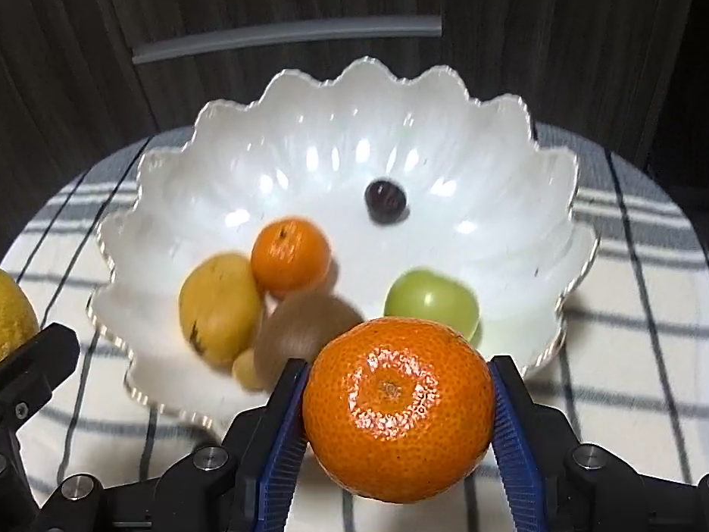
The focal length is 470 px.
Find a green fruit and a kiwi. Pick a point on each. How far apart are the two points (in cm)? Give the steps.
Green fruit: pixel (422, 294), depth ≈ 22.4 cm
Kiwi: pixel (308, 318), depth ≈ 21.0 cm
Gap in the image plane ≈ 5.4 cm
Depth gap = 22.4 - 21.0 = 1.4 cm
Total distance = sqrt(gap in the image plane^2 + depth gap^2) = sqrt(5.4^2 + 1.4^2) = 5.6 cm
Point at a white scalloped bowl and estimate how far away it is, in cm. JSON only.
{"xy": [489, 219], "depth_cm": 29.9}
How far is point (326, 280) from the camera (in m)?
0.290
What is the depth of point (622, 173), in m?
0.348
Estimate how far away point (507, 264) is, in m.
0.276
